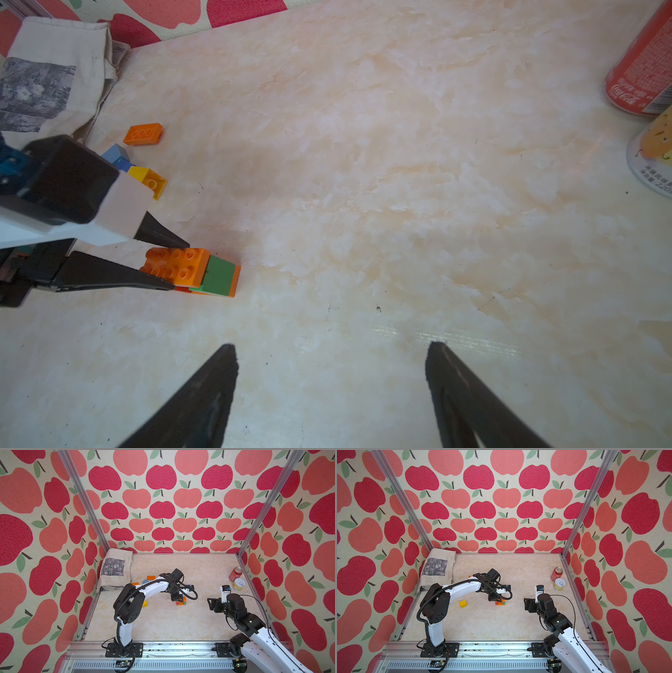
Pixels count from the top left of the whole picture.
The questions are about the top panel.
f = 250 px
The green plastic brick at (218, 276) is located 18 centimetres from the end effector's fingertips.
